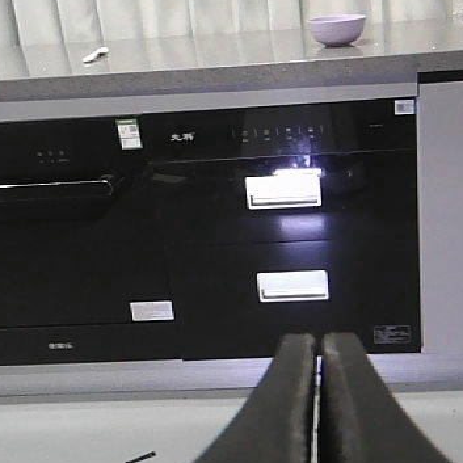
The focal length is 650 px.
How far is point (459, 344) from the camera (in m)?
1.53
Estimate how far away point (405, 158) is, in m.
1.37
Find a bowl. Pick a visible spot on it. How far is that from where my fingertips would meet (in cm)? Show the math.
Where the fingertips would meet: at (319, 383), depth ≈ 12.0 cm
Bowl: at (335, 30), depth ≈ 139.1 cm
Ahead = object depth - fingertip depth = 139.1 - 12.0 = 127.1 cm
Right of the fingertips ≈ 3.5 cm
Down from the fingertips ≈ -43.5 cm
Total distance = sqrt(ahead^2 + right^2 + down^2) = sqrt(127.1^2 + 3.5^2 + (-43.5)^2) = 134.4 cm
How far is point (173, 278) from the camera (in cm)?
152.2
